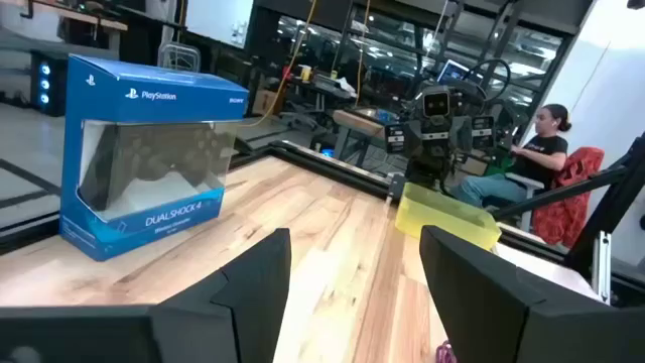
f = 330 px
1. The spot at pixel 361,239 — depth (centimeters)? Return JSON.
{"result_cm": 53.5}
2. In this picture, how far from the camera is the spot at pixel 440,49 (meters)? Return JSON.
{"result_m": 4.029}
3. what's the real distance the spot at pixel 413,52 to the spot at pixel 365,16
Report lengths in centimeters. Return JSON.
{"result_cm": 80.3}
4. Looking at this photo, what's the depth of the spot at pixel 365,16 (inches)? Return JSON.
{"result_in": 167.7}
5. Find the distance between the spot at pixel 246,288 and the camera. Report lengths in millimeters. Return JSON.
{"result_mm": 65}
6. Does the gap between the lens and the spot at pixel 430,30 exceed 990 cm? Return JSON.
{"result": false}
